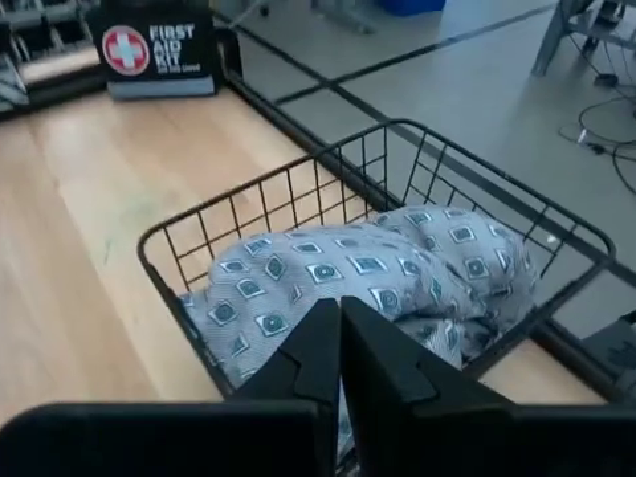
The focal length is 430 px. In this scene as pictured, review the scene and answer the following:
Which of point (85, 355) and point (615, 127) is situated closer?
point (85, 355)

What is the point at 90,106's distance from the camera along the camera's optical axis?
0.660 m

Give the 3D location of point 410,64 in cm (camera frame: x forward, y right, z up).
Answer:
(263.6, 55.5, 105.9)

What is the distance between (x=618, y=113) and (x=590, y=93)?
20.7 centimetres

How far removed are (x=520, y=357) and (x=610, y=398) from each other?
6.9cm

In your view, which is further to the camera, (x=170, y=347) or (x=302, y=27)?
(x=302, y=27)

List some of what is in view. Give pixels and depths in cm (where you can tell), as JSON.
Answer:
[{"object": "patterned pouch", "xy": [372, 277], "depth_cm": 25.2}, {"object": "wire basket", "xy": [265, 199]}]

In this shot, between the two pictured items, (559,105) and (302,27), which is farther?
(302,27)

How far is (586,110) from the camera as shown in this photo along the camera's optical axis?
2261 millimetres

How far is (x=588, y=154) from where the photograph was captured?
2.014 meters

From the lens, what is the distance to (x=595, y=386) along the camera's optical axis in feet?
1.179

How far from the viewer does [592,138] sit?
6.879 ft

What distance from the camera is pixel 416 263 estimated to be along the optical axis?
0.276m

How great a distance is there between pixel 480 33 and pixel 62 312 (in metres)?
3.214

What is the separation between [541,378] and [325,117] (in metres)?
2.011

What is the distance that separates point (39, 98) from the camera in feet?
2.108

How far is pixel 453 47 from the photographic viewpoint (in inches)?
110.00

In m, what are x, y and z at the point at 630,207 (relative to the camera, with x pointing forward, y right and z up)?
(1.767, 1.243, 0.124)
